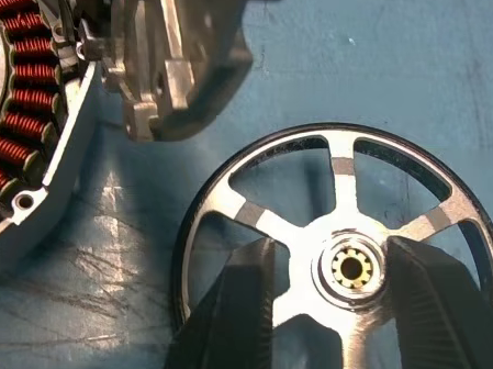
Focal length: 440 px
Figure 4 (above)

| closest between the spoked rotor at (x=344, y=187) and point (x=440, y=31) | the spoked rotor at (x=344, y=187) |
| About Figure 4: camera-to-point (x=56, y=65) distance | 10.0 cm |
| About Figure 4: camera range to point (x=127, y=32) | 7.2 cm |
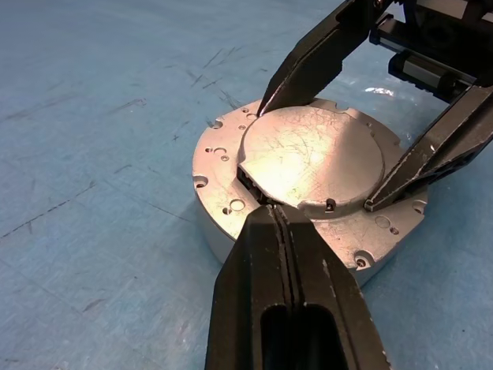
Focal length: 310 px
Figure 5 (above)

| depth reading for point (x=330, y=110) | 14.6 cm |
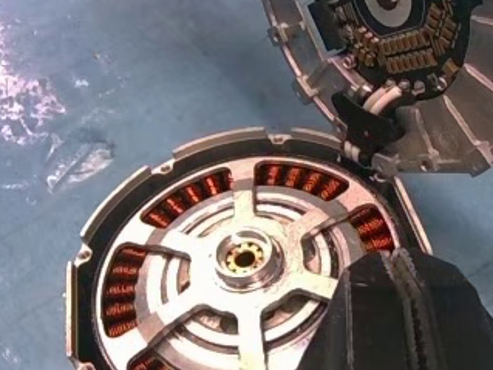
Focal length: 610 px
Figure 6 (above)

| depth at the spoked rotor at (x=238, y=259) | 16.1 cm |
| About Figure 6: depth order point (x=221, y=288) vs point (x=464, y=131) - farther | point (x=221, y=288) |
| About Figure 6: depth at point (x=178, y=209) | 18.0 cm |
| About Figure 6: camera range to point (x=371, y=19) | 15.0 cm |
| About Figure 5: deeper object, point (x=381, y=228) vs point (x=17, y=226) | point (x=17, y=226) |
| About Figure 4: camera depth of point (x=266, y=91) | 14.1 cm |
